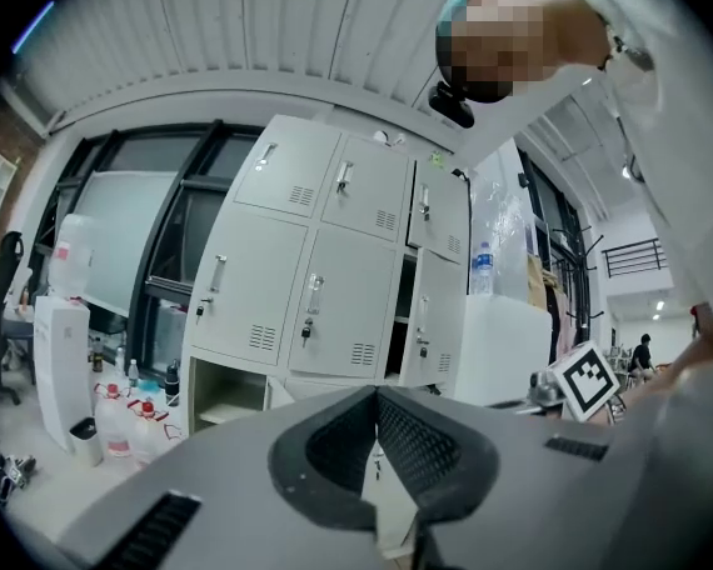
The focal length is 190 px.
Q1. What's the distance from my viewpoint to the spot at pixel 533,266?
A1. 975 millimeters

Q2. please estimate depth for the spot at pixel 230,386
A2. 709 millimeters

Q3. Could you check if the spot at pixel 234,346 is closer to the camera than 300 millimeters? Write 1 for yes and 0 for no.
A3. 0

Q4. So how far away from us is the spot at pixel 384,258 in this picture?
A4. 599 millimeters

Q5. Seen from the camera, which is farther off, the spot at pixel 303,333 or the spot at pixel 527,355?
A5. the spot at pixel 527,355

